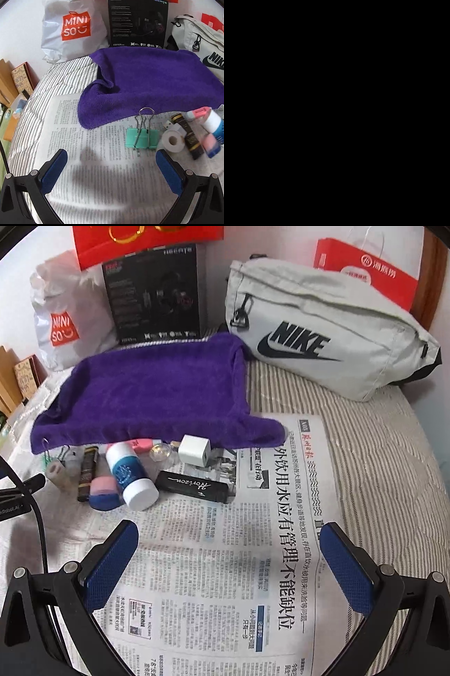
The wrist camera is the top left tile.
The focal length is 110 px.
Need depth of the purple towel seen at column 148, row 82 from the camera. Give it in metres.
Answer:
around 0.202 m
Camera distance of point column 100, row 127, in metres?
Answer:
around 0.154 m
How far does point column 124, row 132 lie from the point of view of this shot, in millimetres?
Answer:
around 146 mm
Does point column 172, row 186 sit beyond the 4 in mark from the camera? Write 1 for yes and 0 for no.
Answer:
0
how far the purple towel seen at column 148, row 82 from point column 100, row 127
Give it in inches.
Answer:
around 5.2 in
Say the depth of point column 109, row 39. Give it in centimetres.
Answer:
around 32.9 cm
